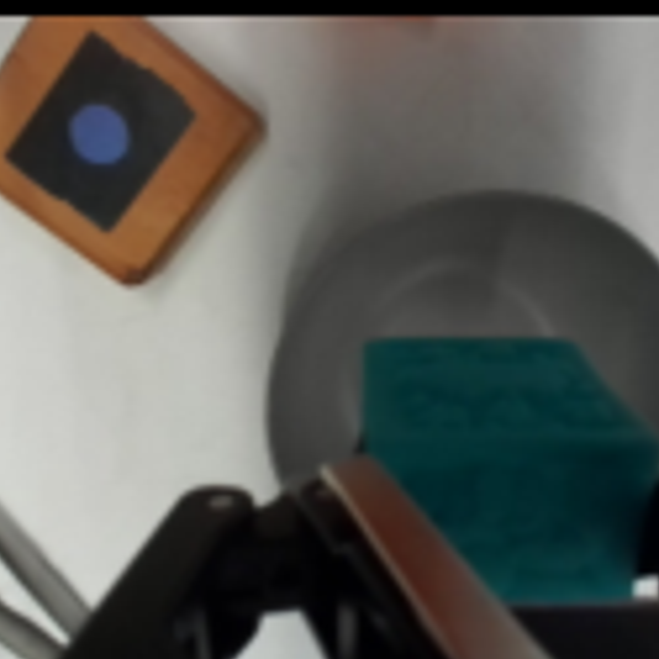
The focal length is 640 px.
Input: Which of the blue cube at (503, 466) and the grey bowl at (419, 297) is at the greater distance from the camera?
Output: the grey bowl
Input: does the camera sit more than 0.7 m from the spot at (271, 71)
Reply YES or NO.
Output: NO
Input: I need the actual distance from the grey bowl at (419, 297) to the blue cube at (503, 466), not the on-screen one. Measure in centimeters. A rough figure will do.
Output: 19 cm
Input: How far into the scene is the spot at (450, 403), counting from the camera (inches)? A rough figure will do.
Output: 5 in
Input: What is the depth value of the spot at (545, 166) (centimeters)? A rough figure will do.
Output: 29 cm
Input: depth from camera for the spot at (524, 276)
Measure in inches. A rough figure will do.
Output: 12 in
